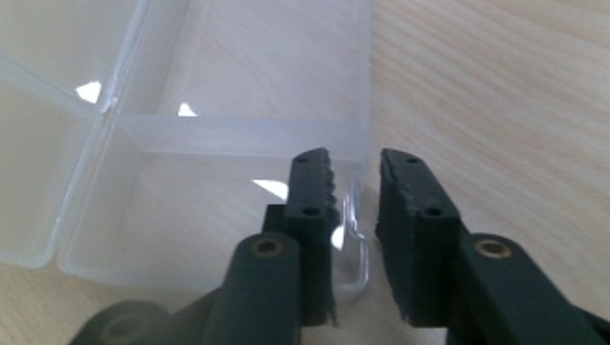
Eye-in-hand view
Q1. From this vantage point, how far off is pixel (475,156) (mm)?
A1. Around 122 mm.

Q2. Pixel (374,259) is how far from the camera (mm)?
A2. Around 94 mm.

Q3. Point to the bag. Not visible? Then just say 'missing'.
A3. missing

